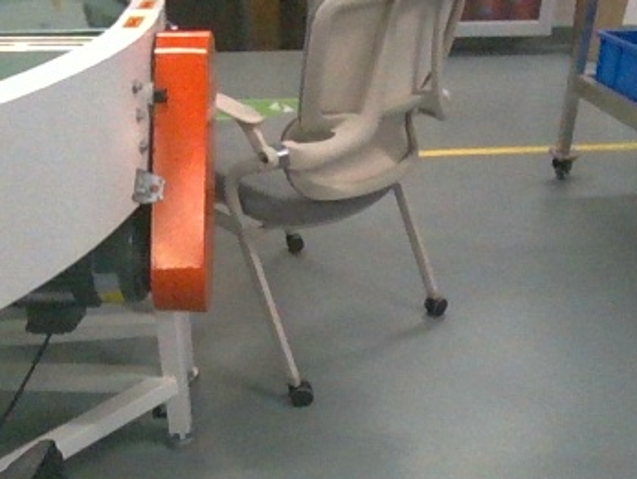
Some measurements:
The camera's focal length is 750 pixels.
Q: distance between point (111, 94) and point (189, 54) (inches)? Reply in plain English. From point (111, 94) to point (189, 54) it is 7.2 inches.
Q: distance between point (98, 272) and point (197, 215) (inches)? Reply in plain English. From point (98, 272) to point (197, 215) it is 7.0 inches.
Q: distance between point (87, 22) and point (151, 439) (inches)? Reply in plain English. From point (87, 22) to point (151, 439) it is 32.4 inches.
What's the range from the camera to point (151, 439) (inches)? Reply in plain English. Point (151, 439) is at a depth of 59.9 inches.
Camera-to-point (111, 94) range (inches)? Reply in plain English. The estimated depth of point (111, 94) from the camera is 39.3 inches.
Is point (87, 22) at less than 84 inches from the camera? Yes.
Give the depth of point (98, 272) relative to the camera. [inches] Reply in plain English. The depth of point (98, 272) is 44.8 inches.
